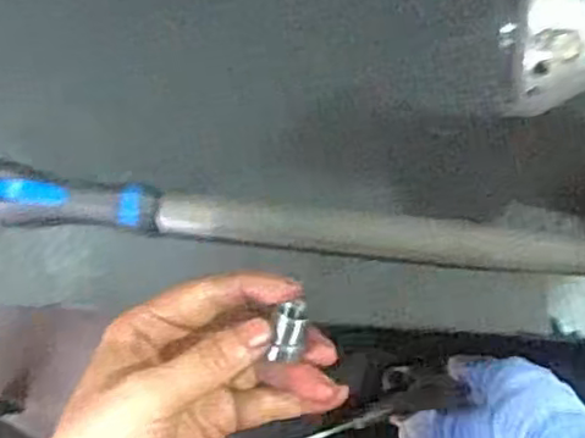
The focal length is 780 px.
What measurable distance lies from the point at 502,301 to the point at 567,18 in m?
0.403

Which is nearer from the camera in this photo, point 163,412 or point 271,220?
point 163,412

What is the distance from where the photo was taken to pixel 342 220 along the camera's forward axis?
425 mm

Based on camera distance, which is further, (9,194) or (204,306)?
(9,194)

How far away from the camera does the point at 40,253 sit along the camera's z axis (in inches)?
16.55

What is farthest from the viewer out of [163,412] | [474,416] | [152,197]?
[474,416]

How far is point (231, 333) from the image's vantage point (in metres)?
0.318

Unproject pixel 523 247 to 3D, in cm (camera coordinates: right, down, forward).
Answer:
(12.0, 1.5, 40.4)

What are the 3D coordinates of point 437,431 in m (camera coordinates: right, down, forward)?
(0.086, 0.126, 0.457)

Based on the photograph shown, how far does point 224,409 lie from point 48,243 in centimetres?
14.7

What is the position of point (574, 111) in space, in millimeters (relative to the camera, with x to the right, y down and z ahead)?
(152, -58, 421)

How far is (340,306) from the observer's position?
2.030ft

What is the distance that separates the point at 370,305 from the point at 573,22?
0.405 metres

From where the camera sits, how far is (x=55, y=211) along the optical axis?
1.321ft

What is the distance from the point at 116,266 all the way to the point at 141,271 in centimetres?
1.4

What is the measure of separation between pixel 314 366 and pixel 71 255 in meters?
0.163

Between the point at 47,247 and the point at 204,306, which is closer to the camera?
the point at 204,306

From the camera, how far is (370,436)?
1.692 feet

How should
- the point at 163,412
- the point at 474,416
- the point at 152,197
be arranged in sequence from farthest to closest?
the point at 474,416 > the point at 152,197 > the point at 163,412

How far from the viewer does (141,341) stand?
12.87 inches

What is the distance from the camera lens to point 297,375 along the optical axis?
0.334m

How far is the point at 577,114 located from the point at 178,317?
0.243 metres

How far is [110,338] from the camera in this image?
1.076ft
